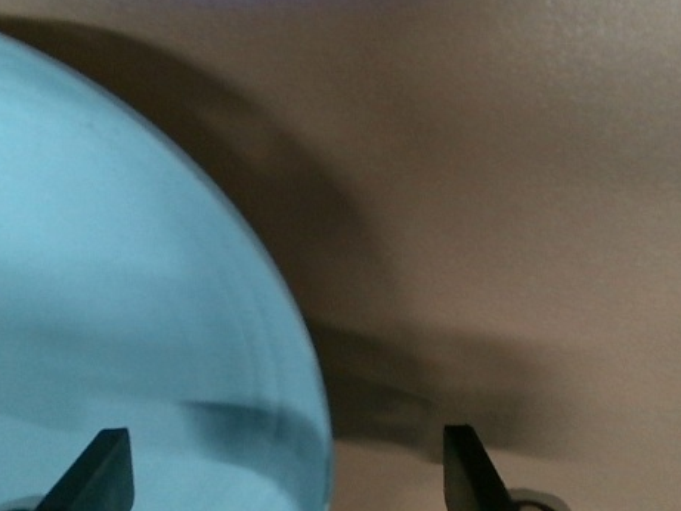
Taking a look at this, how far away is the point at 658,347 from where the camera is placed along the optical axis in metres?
0.13

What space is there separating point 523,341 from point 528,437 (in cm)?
2.9

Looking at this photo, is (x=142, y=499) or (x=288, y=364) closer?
(x=288, y=364)

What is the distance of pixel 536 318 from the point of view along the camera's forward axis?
13.3 centimetres

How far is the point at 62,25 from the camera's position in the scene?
0.387 feet

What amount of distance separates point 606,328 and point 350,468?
77mm

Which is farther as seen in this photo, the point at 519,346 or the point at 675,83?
the point at 519,346

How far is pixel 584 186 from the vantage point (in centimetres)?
11.9

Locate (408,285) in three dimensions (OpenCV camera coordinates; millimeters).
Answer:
(16, 7, 134)

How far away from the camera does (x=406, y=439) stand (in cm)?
15.4

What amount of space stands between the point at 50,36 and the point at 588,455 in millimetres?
162

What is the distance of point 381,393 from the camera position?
14.8cm

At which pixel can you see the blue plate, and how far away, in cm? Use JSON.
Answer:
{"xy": [43, 287], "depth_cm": 14.4}

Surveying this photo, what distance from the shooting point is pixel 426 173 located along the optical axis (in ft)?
0.40

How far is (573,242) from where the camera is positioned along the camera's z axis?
0.12 meters

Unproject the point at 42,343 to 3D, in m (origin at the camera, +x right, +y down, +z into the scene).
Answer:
(-0.080, 0.024, 0.152)

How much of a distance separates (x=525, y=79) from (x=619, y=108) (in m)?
0.02

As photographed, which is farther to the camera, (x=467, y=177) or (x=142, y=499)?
(x=142, y=499)
